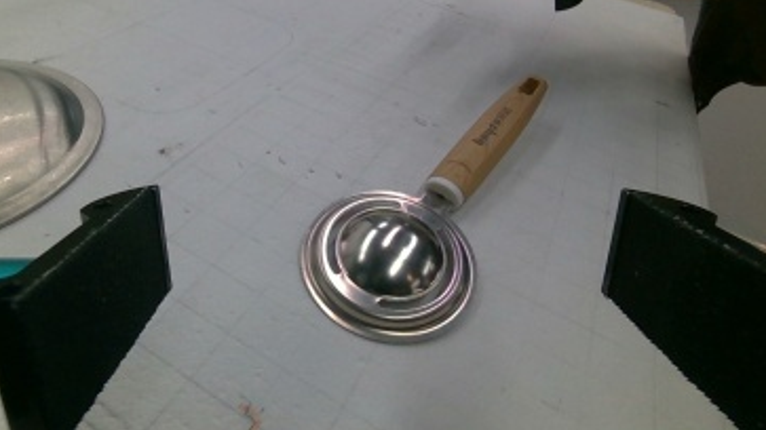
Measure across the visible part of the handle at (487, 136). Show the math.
True span ≈ 2.2 cm
Edges: (473, 124), (505, 151)
Span in the image = √((505 − 473)² + (151 − 124)²) = 42 px
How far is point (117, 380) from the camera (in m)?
0.15
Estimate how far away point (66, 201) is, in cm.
19.9
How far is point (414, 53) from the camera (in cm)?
34.6
